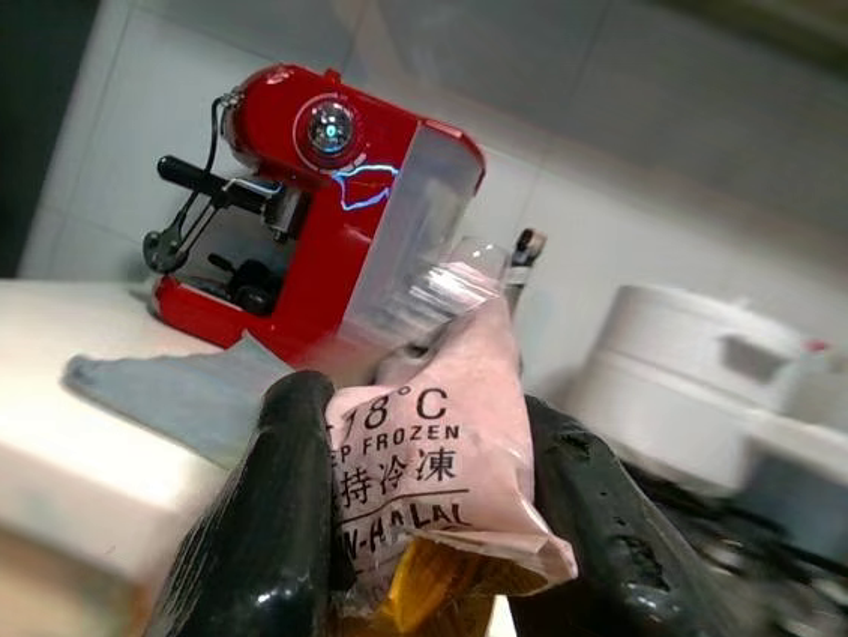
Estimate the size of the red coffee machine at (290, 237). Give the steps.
Physical size ≈ 23.7 cm
Endpoints: (251, 333), (353, 89)
Size in the image = √((353 − 251)² + (333 − 89)²) = 264 px
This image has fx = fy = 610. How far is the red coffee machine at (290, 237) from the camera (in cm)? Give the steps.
Distance from the camera = focal length × physical size / size in the image = 610 × 23.7 / 264 = 54.8 cm
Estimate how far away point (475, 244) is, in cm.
68.3
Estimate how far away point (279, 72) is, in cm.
54.0
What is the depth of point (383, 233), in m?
0.558
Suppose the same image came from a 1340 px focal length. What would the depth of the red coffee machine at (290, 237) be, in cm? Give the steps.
Distance from the camera = focal length × physical size / size in the image = 1340 × 23.7 / 264 = 120.3 cm
